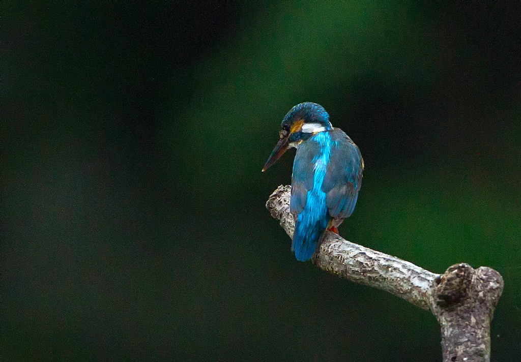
**Question:** Find the distance between the blue bird located at (319, 174) and the camera. (Unit: centimeters) Use a full sentence.
**Answer:** The depth at the blue bird located at (319, 174) is 75.0 cm.

